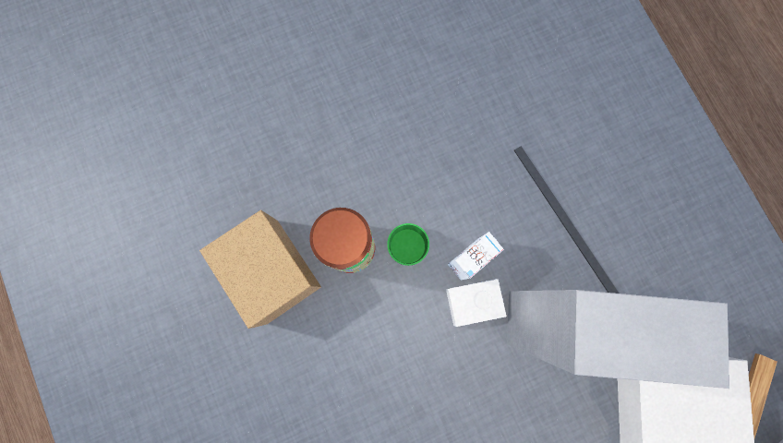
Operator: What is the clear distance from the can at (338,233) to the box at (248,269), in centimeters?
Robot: about 2.6 cm
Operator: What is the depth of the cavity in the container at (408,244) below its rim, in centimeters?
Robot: about 2.6 cm
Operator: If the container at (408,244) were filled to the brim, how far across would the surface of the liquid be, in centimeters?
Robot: about 5.0 cm
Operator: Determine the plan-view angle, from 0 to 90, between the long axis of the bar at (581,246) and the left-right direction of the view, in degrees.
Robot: about 59 deg
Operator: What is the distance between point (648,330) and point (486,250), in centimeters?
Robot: about 19.4 cm
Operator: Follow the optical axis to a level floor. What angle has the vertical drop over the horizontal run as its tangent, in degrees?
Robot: about 81 deg
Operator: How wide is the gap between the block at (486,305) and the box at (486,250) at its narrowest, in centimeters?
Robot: about 0.8 cm
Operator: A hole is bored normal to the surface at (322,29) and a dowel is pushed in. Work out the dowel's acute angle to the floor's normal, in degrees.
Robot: about 0 deg
